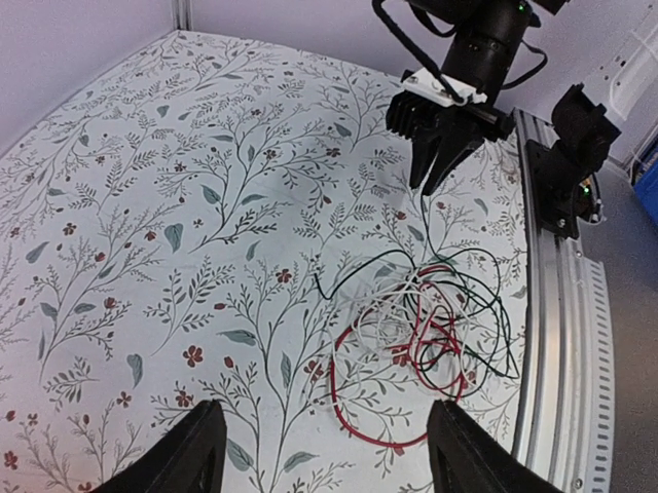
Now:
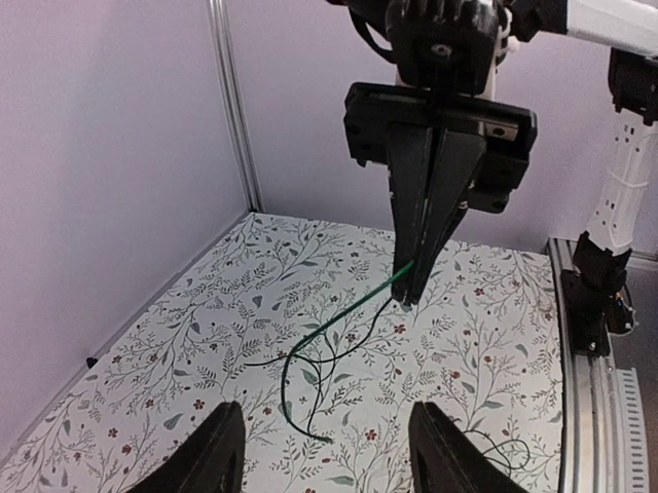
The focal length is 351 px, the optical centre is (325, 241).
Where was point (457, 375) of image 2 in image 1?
[402, 216]
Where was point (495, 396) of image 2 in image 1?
[448, 251]
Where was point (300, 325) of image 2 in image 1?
[209, 136]
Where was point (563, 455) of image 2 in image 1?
[528, 341]
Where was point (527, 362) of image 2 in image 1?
[488, 220]
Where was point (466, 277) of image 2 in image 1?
hidden
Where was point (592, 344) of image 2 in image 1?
[561, 221]
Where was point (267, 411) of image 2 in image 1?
[151, 236]
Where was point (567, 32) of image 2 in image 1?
moved
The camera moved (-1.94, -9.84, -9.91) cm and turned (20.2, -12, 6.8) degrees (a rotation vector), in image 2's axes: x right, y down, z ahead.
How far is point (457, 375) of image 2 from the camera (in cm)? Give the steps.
Match in image 1: (402, 216)
Lens distortion: too large to triangulate
Estimated depth ≈ 43.0 cm
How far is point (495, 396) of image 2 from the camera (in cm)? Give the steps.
Match in image 1: (448, 251)
Lens distortion: too large to triangulate
Estimated depth ≈ 39.2 cm
